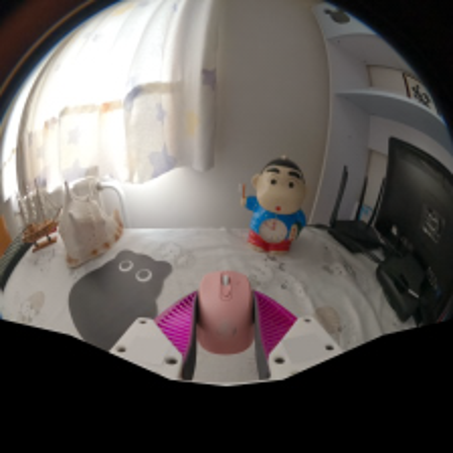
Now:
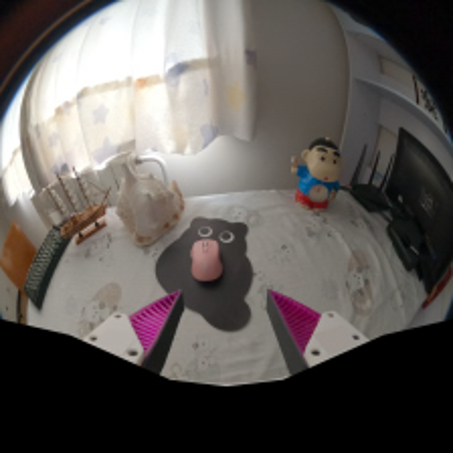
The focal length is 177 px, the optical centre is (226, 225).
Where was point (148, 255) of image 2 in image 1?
[71, 277]
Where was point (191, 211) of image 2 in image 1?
[123, 242]
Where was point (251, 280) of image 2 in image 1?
hidden
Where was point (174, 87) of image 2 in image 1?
[129, 112]
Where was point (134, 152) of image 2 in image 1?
[98, 178]
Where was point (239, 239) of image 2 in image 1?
[156, 280]
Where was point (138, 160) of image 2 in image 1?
[99, 186]
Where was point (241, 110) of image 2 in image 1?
[196, 136]
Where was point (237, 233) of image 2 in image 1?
[156, 273]
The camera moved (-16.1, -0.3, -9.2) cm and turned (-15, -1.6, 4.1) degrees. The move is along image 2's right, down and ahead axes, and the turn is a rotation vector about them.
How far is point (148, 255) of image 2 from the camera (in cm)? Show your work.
In image 1: (71, 277)
Lens distortion: too large to triangulate
Depth ≈ 40.1 cm
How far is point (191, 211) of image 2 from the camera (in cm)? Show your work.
In image 1: (123, 242)
Lens distortion: too large to triangulate
Depth ≈ 51.7 cm
